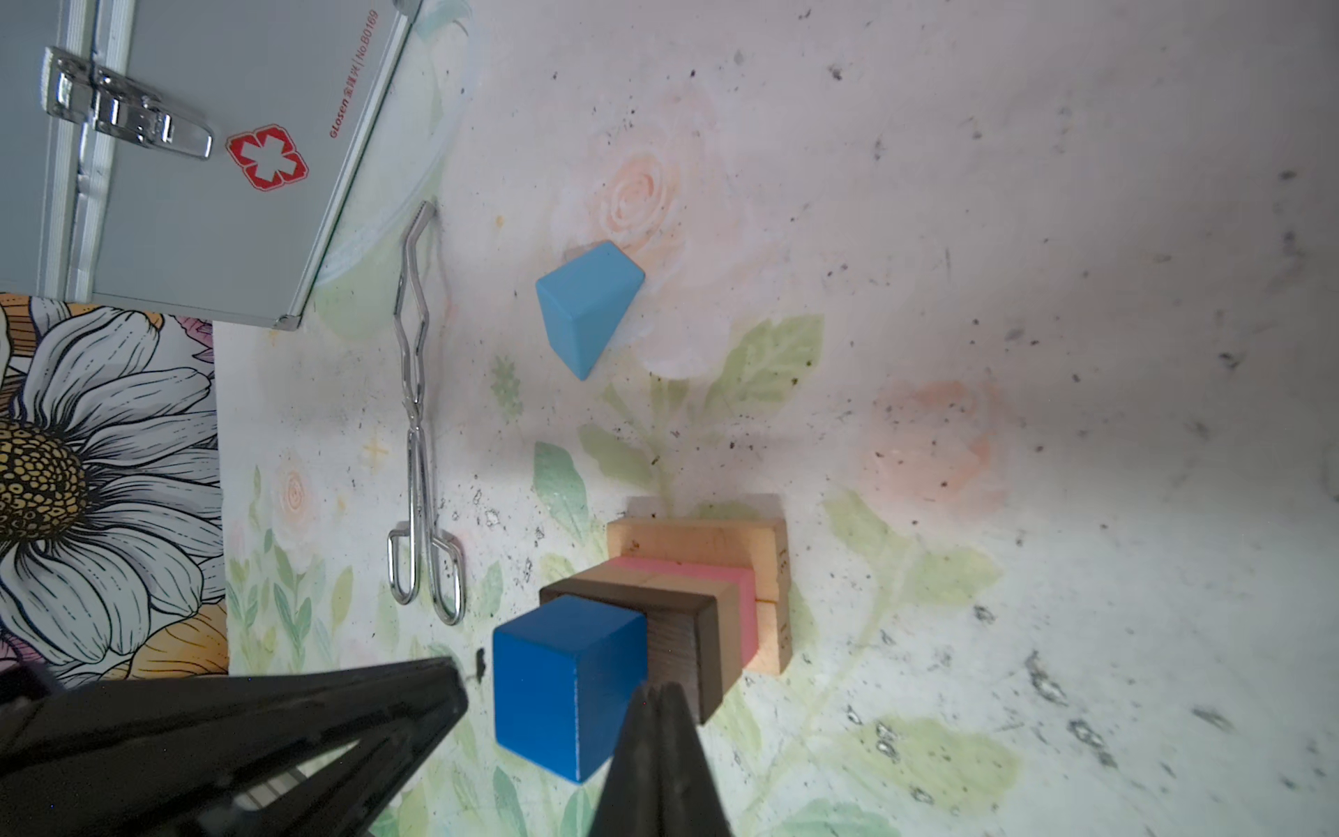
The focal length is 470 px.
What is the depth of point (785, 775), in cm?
18.0
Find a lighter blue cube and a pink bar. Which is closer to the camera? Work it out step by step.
Lighter blue cube: at (588, 291), depth ≈ 19.7 cm
Pink bar: at (699, 570), depth ≈ 16.9 cm
Compare the depths: 16.9 < 19.7
Answer: pink bar
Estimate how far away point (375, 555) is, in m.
0.334
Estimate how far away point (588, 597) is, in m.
0.145
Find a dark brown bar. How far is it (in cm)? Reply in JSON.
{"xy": [681, 614], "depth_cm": 12.7}
